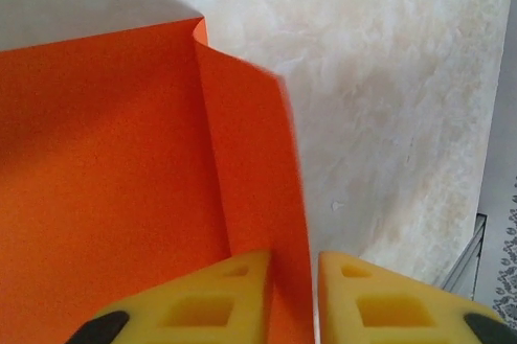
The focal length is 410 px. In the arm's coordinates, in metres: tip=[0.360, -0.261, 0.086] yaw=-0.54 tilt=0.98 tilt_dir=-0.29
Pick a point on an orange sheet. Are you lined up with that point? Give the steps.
Orange sheet: at (130, 159)
Going straight down, the gripper lands at: (122, 196)
Gap right in the picture ≈ 0.004 m
Gap up in the picture ≈ 0.011 m
Picture right, in the arm's axes = (cos(yaw), sin(yaw)) = (cos(-0.54), sin(-0.54)) = (0.858, -0.514)
Picture up, in the arm's axes = (-sin(yaw), cos(yaw)) = (0.514, 0.858)
Move = gap right × picture right + gap up × picture up = 0.004 × (0.858, -0.514) + 0.011 × (0.514, 0.858) = (0.009, 0.007) m
New position = tip + move = (0.360, -0.261) + (0.009, 0.007) = (0.369, -0.254) m
Length of the move = √(0.009² + 0.007²) = 0.011 m
Lined up (within 0.02 m)? 0.011 < 0.02, so yes
